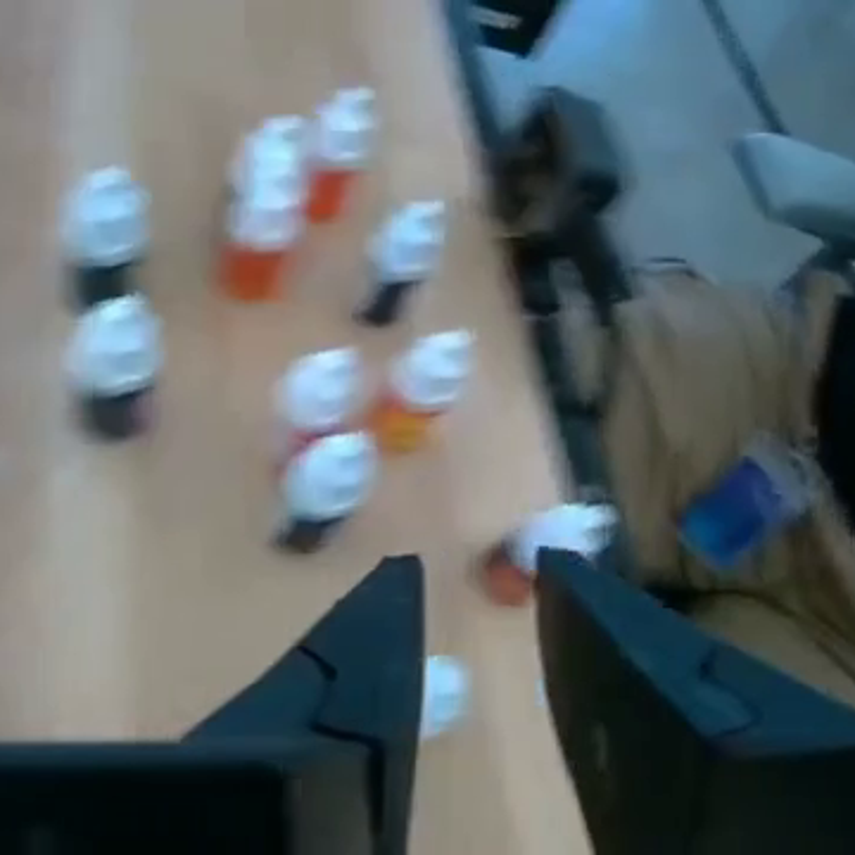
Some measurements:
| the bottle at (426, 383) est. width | 20 mm |
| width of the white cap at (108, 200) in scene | 20 mm |
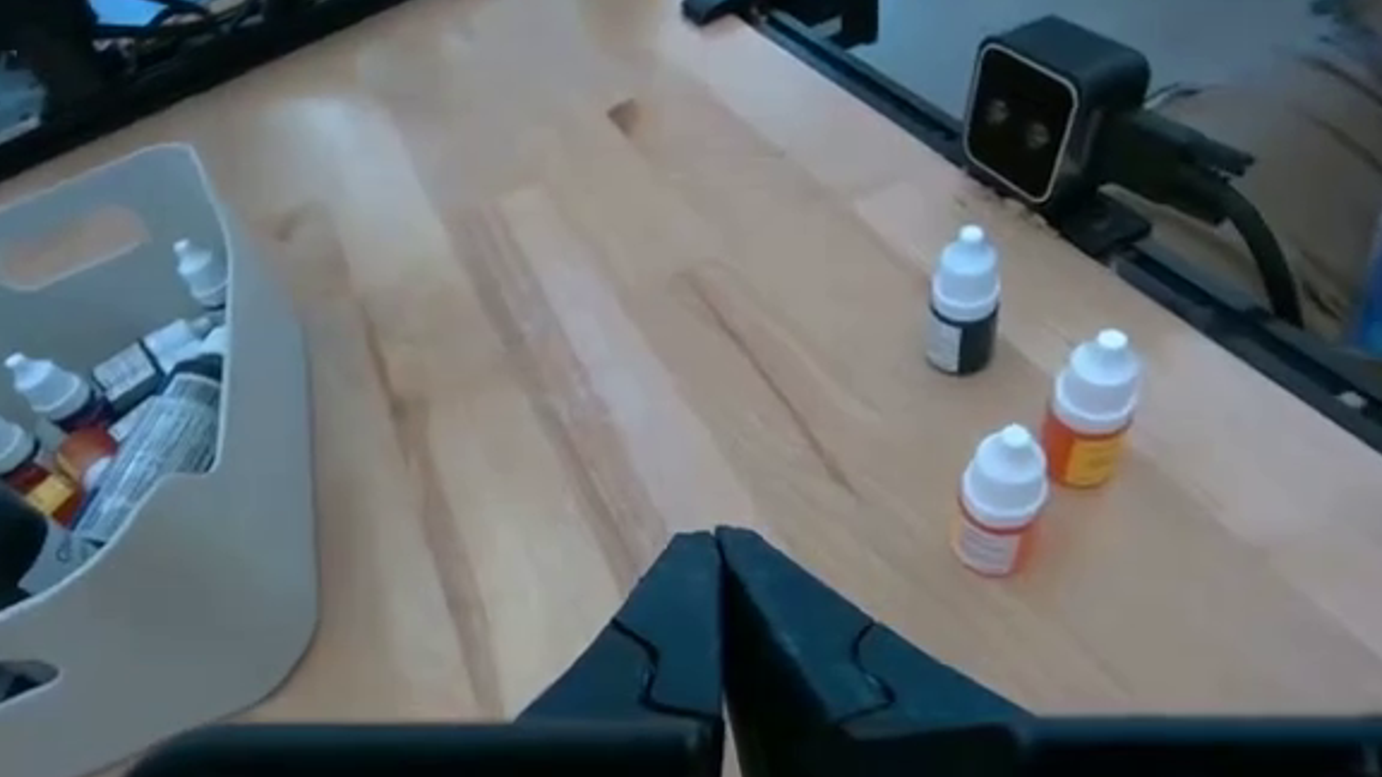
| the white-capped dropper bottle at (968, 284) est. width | 18 mm |
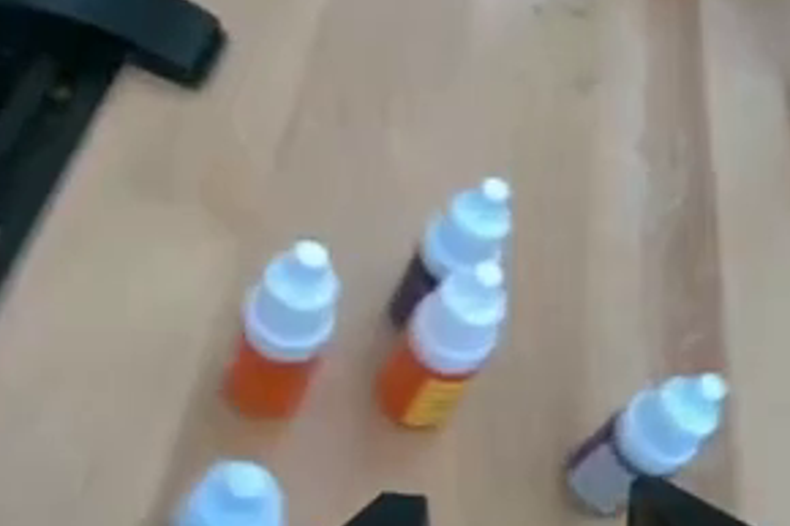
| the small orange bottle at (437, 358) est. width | 17 mm |
